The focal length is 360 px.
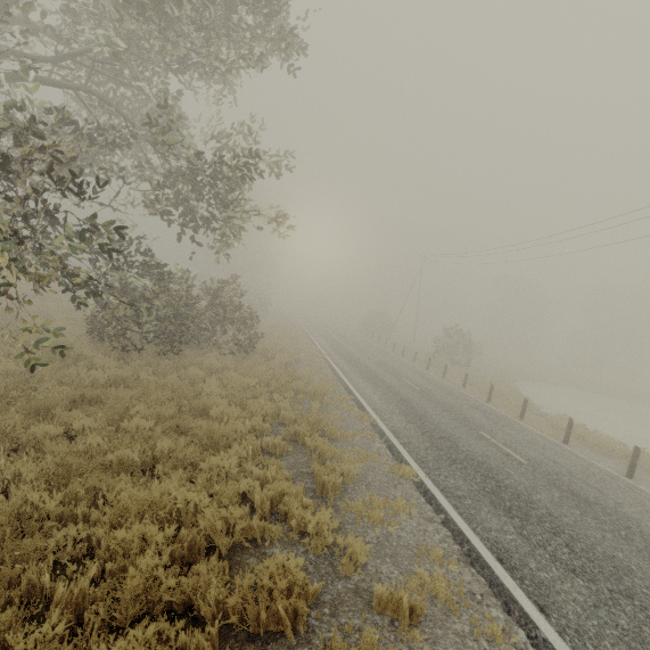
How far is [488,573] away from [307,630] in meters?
2.94

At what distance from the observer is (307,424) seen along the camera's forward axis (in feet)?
30.0

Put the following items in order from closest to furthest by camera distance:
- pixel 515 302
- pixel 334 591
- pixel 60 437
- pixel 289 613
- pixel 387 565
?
pixel 289 613 < pixel 334 591 < pixel 387 565 < pixel 60 437 < pixel 515 302

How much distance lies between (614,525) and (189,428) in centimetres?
914

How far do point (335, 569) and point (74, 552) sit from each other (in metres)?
3.25

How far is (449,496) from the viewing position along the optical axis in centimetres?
723

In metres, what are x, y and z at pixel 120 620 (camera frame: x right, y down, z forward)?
(-2.04, 2.96, 3.64)

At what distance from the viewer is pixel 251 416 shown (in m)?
9.58

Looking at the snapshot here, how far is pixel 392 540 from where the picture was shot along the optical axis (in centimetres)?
575

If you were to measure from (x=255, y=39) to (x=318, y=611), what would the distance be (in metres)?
10.6

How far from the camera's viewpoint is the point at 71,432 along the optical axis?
733 cm

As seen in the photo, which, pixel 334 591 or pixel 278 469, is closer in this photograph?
pixel 334 591

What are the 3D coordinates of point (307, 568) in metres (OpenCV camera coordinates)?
(-0.22, 3.24, 4.79)

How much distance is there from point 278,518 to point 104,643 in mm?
2983

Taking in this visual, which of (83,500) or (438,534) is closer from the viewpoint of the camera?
(83,500)

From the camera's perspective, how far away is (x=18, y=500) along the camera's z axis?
4254 mm

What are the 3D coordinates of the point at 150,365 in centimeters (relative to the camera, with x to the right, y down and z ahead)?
(-571, 137, 1205)

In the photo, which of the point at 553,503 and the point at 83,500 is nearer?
the point at 83,500

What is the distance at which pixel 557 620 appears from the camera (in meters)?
4.49

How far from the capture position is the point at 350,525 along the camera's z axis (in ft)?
19.4

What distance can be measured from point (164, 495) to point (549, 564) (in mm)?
5928

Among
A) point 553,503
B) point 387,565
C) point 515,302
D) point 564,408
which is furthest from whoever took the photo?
point 515,302

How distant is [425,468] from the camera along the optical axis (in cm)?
839
